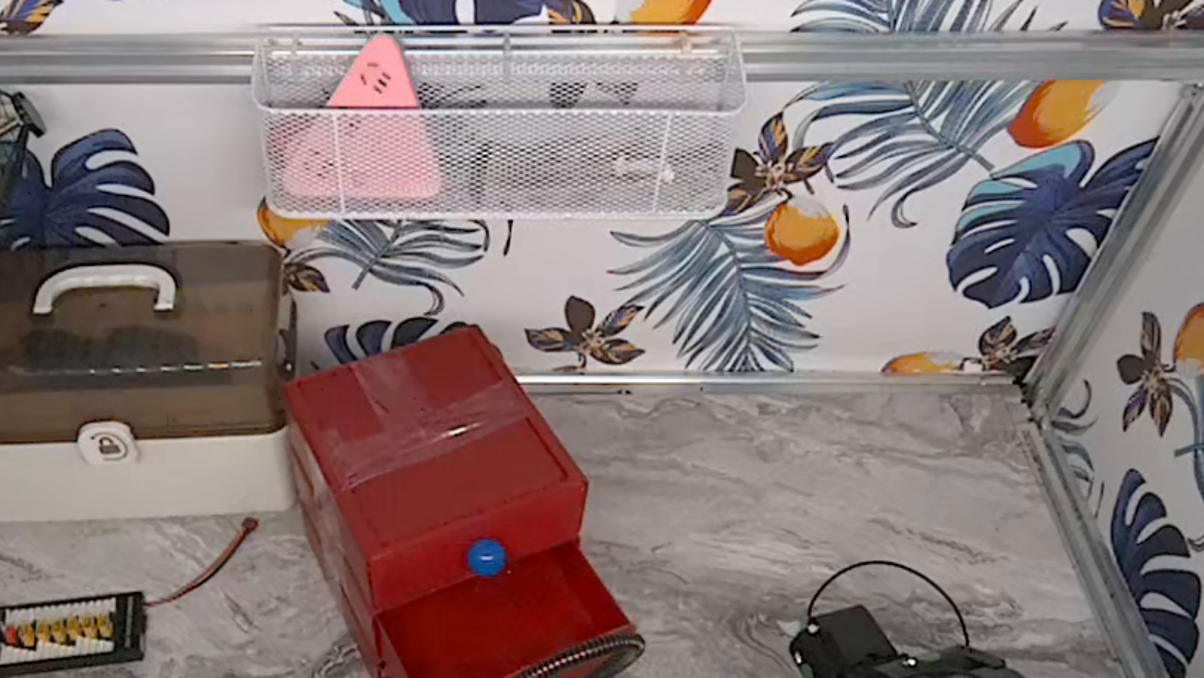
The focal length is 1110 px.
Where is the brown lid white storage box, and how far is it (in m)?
(69, 384), 0.989 m
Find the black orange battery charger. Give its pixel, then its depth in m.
(66, 634), 1.012 m
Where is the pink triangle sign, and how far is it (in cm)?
(379, 84), 90.1 cm
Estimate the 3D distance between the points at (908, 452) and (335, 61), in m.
0.71
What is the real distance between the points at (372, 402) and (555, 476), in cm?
16.8
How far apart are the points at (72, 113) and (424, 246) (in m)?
0.36
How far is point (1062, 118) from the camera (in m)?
1.02
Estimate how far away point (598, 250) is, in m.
1.15
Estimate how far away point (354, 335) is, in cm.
123.9
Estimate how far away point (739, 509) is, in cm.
114.0
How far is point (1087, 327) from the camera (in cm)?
116.3
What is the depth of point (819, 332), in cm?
123.7
